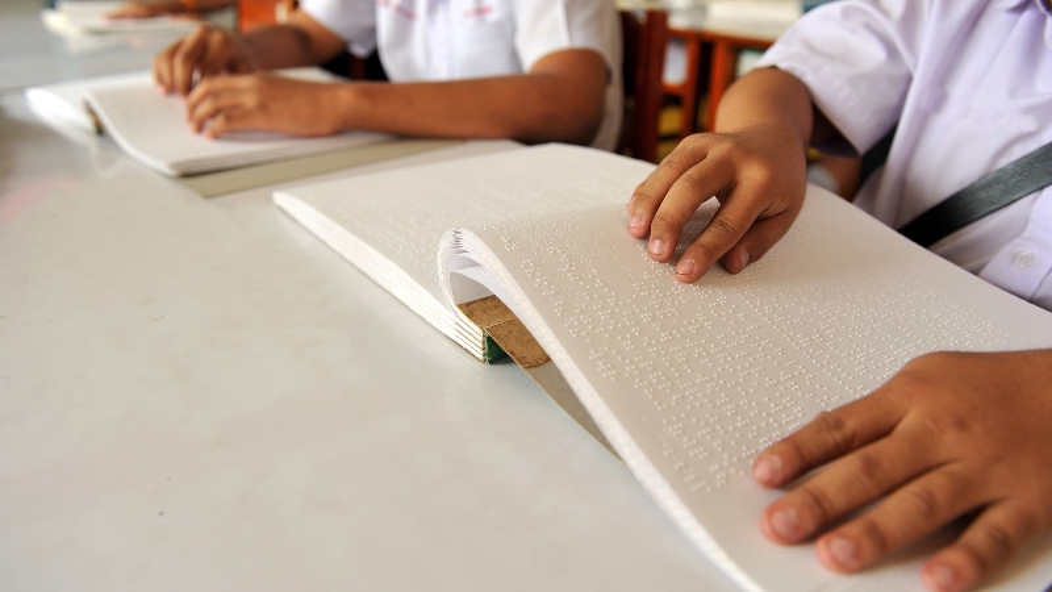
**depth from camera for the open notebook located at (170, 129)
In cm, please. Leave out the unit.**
97.4

